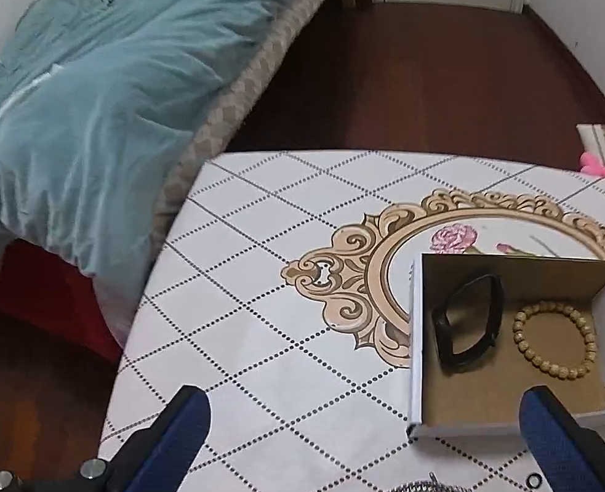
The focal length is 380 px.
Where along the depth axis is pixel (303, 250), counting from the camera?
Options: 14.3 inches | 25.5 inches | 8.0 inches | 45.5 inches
14.3 inches
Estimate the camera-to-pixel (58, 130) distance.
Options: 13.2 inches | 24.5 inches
13.2 inches
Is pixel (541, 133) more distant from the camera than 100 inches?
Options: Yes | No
No
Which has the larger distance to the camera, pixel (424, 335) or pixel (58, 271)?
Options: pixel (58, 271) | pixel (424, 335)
pixel (58, 271)
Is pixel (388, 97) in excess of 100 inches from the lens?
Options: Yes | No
No
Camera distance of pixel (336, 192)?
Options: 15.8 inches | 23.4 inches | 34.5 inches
15.8 inches
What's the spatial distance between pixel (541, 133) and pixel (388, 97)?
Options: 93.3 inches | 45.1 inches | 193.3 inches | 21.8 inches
21.8 inches
